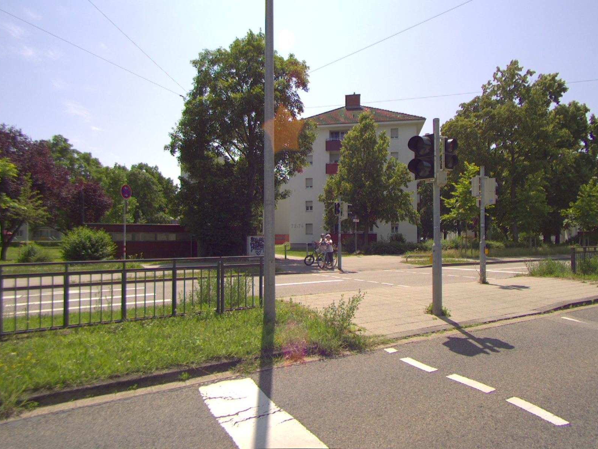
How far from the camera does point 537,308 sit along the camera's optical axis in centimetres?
692

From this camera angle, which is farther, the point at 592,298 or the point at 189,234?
the point at 189,234

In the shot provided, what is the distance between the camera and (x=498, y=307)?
6768mm

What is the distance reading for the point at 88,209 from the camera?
102 ft

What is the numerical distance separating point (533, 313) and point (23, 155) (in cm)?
3468

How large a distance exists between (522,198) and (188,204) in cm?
2582

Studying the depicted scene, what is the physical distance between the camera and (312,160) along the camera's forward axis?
1744 inches

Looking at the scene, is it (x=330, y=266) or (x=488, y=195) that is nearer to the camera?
(x=488, y=195)

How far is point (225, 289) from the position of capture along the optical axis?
6.68 meters

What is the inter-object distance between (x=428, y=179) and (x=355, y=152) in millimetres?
26212

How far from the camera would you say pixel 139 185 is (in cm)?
6574

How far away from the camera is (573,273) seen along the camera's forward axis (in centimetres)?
1126

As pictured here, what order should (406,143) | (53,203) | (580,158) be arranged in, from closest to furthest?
(406,143) → (53,203) → (580,158)

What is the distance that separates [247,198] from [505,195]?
26834 mm

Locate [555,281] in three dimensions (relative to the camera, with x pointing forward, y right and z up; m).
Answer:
(9.79, 6.89, -1.46)

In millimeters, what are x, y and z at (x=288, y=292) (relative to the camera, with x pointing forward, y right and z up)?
(8200, -231, -1458)

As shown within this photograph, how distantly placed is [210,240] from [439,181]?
56.9ft

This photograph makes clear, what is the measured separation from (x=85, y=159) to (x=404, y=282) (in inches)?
2646

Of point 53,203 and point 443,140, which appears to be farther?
point 53,203

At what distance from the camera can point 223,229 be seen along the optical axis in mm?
21919

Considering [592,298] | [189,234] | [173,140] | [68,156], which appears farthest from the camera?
[68,156]

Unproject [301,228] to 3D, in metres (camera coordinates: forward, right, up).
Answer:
(44.42, 0.35, -0.50)

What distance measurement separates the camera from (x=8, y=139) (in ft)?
87.6
